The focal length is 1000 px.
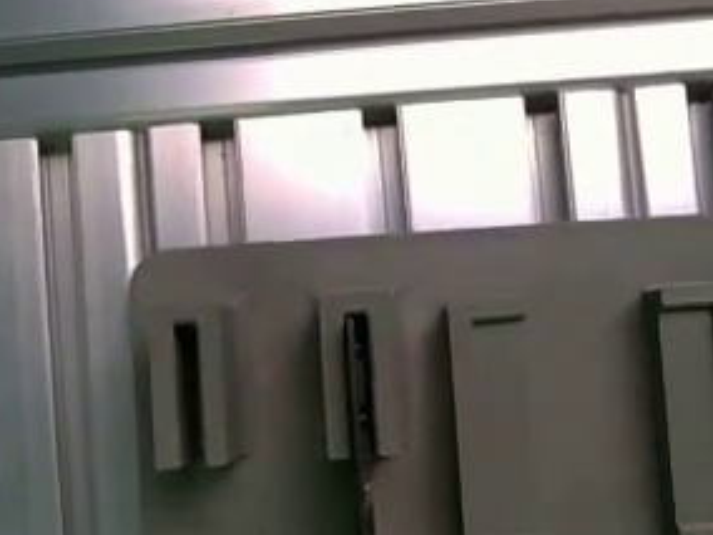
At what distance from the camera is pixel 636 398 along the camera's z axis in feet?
0.754

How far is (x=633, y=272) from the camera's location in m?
0.233

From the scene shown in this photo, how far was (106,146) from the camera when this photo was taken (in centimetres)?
24.0

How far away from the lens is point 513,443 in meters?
0.221

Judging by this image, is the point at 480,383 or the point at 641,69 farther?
the point at 641,69

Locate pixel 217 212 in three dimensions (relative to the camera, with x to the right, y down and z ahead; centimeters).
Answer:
(-3.3, -1.3, 24.0)

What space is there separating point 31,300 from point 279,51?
0.084 meters

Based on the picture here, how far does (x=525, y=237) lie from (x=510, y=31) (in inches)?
2.03

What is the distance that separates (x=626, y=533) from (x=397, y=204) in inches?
3.68

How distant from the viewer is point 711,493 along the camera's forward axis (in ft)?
0.718

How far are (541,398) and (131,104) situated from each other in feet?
0.392

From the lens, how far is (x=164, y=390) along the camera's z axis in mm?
207

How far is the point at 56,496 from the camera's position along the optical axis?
9.08 inches

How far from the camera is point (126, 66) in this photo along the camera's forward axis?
0.802 feet

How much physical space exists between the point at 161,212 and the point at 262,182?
0.025 metres

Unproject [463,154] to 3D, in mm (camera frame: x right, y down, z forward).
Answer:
(26, -27, 241)

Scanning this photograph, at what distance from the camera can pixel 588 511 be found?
0.227 m

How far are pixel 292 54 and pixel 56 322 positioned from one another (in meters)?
0.086

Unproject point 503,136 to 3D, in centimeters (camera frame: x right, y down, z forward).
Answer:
(3.5, -3.1, 24.2)
